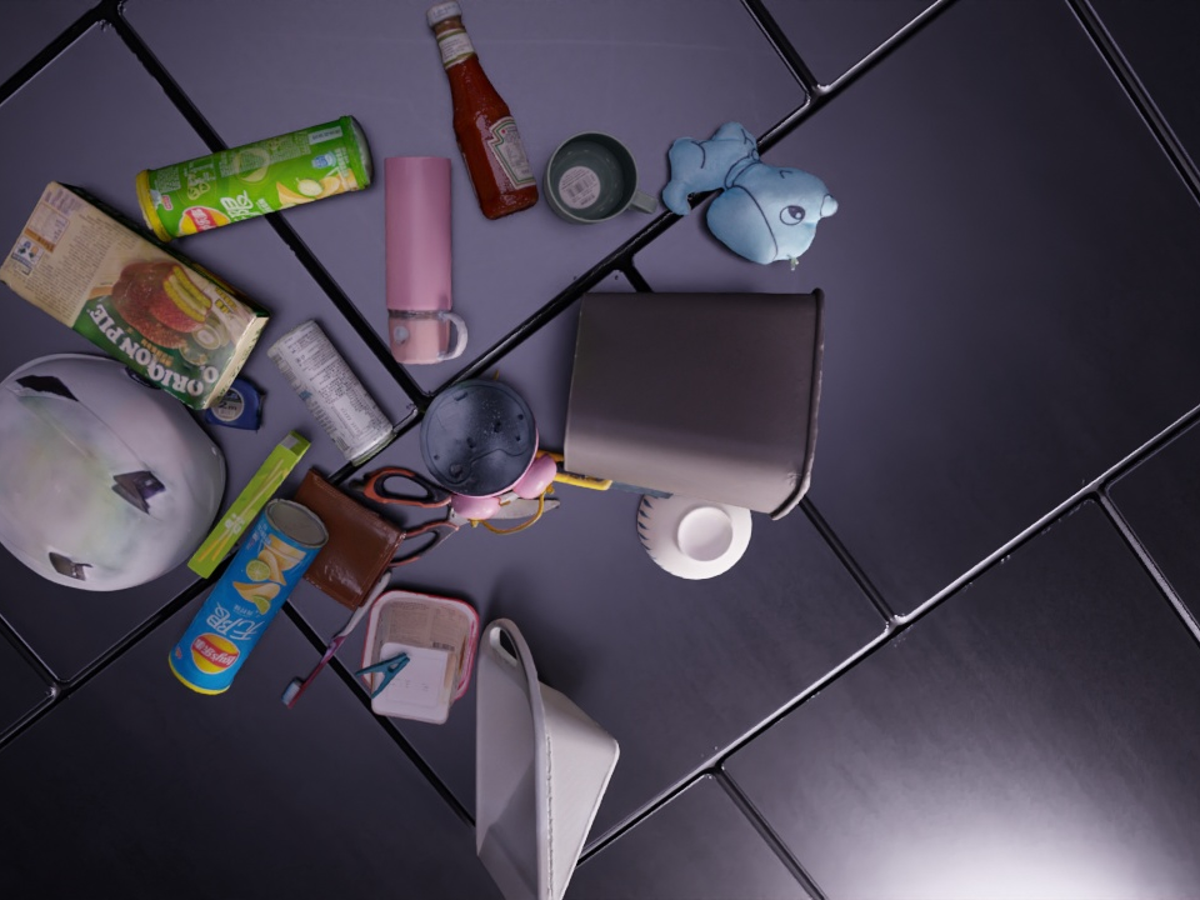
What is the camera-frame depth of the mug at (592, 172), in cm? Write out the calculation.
Opposite edges: (545, 197), (655, 197)
True span parallel to the image plane ~ 10.6 cm
Span in pixels = 655 - 545 = 110 px
Focal length ~ 1150 px
Distance = focal length * true span / span in pixels = 1150 * 10.6 / 110 = 110.8 cm
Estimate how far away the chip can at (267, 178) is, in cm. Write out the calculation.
Opposite edges: (140, 208), (368, 146)
True span parallel to the image plane ~ 22.8 cm
Span in pixels = sqrt((368 - 140)**2 + (208 - 146)**2) = 236 px
Distance = focal length * true span / span in pixels = 1150 * 22.8 / 236 = 111.1 cm
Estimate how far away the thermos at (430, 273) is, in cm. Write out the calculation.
Opposite edges: (416, 156), (429, 364)
True span parallel to the image plane ~ 20.4 cm
Span in pixels = sqrt((429 - 416)**2 + (364 - 156)**2) = 208 px
Distance = focal length * true span / span in pixels = 1150 * 20.4 / 208 = 112.8 cm
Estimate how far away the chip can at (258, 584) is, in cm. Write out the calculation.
Opposite edges: (308, 508), (187, 688)
True span parallel to the image plane ~ 21.9 cm
Span in pixels = sqrt((308 - 187)**2 + (688 - 508)**2) = 217 px
Distance = focal length * true span / span in pixels = 1150 * 21.9 / 217 = 116.1 cm
